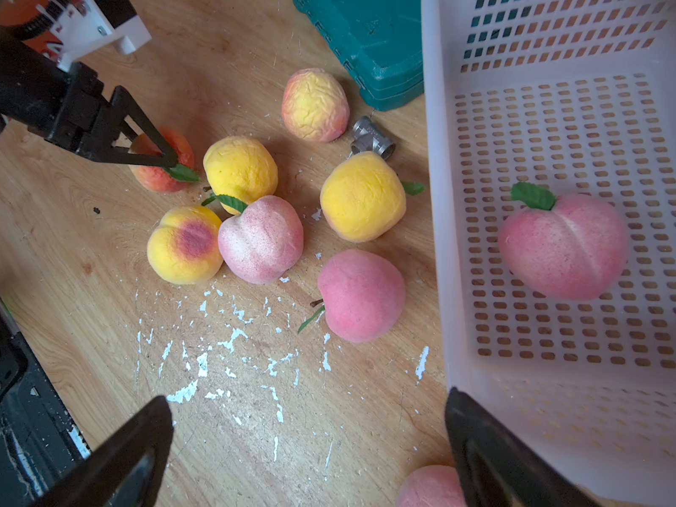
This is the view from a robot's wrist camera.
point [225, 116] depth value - 38 cm.
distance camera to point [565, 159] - 30 cm.
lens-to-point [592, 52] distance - 30 cm.
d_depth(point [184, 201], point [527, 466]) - 28 cm.
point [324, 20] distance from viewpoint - 33 cm.
